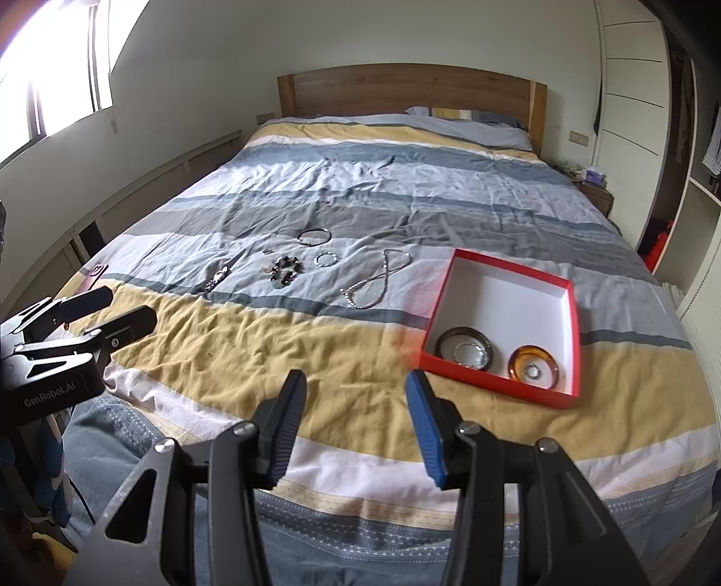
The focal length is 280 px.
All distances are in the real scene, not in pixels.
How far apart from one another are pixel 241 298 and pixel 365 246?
0.24 meters

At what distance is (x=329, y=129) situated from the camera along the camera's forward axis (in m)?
1.34

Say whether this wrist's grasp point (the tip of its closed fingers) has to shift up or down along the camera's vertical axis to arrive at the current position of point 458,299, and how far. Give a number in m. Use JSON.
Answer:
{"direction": "up", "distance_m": 0.042}

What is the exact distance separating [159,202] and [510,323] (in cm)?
186.3

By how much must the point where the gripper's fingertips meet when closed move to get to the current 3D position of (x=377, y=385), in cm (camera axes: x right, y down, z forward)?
(2.3, 5.7, 17.7)

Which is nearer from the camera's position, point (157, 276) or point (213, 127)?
point (157, 276)

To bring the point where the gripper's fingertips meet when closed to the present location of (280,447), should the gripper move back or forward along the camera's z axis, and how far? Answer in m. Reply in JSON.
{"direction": "back", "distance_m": 0.059}

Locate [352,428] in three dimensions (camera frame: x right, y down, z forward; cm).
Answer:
(-0.4, 13.0, 26.9)

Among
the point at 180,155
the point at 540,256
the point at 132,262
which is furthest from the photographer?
the point at 180,155

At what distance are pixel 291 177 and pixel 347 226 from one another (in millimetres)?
446

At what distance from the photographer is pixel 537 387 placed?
0.25 meters

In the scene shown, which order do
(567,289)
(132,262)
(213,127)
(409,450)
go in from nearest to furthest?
(409,450) < (567,289) < (132,262) < (213,127)

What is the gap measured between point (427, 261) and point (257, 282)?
0.976ft

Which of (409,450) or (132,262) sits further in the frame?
(132,262)

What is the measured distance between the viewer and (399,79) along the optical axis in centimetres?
134.2

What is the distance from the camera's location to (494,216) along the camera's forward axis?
0.59m

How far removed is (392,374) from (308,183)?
0.69 meters

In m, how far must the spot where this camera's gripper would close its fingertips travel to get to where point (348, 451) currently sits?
0.17

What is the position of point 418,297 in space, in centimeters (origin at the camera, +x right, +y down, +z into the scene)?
(9.1, -0.9, 40.3)

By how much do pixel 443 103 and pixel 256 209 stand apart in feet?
4.92

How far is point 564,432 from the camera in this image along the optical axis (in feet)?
0.74

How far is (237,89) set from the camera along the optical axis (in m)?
1.57

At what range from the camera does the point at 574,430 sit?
8.82 inches

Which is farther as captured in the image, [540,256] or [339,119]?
[339,119]

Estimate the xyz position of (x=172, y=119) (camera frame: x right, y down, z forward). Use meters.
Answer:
(-1.188, -1.191, 1.187)

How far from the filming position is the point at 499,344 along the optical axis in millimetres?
331

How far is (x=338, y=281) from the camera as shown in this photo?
17.29 inches
